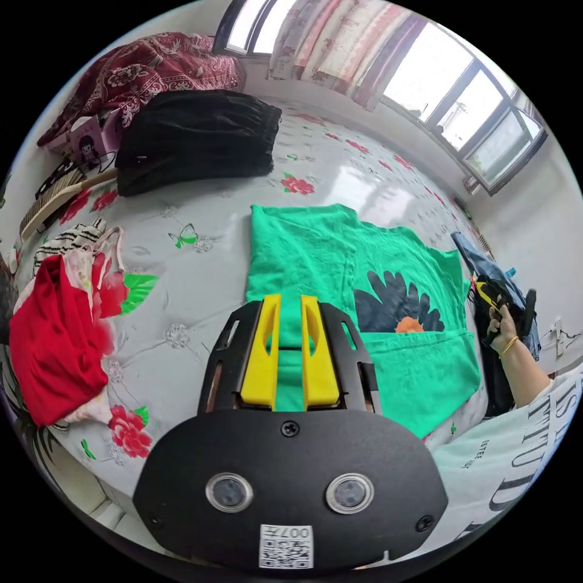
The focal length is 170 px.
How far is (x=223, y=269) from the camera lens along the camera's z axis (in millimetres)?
205

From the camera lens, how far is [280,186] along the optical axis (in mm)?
304

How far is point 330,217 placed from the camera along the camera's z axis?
0.28 m

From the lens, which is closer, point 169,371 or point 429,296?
point 169,371

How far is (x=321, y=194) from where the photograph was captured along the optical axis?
0.33 m

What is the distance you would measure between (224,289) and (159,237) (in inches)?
5.19

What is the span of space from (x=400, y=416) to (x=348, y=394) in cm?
23.3

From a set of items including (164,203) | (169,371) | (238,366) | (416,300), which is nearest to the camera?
(238,366)

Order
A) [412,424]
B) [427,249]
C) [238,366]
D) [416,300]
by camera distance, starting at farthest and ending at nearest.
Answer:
[427,249] > [416,300] > [412,424] > [238,366]

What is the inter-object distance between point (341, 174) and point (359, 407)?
526 mm

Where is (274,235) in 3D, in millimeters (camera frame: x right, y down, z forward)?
(-24, -78, 231)

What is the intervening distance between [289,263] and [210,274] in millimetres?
101

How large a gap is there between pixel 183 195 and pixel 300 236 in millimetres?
218

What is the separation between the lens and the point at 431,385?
211 millimetres

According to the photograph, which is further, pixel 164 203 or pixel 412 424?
pixel 164 203

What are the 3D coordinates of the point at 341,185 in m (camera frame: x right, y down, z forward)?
(0.125, -0.268, 0.374)

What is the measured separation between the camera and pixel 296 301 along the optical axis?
0.682 ft

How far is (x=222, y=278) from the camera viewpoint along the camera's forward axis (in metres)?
0.20

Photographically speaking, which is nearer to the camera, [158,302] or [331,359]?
[331,359]

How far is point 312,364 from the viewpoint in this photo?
0.240ft

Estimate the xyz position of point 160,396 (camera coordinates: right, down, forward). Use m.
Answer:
(-0.142, 0.112, 0.130)

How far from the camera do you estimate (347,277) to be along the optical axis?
24.5 centimetres

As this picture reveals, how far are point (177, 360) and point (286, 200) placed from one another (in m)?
0.30
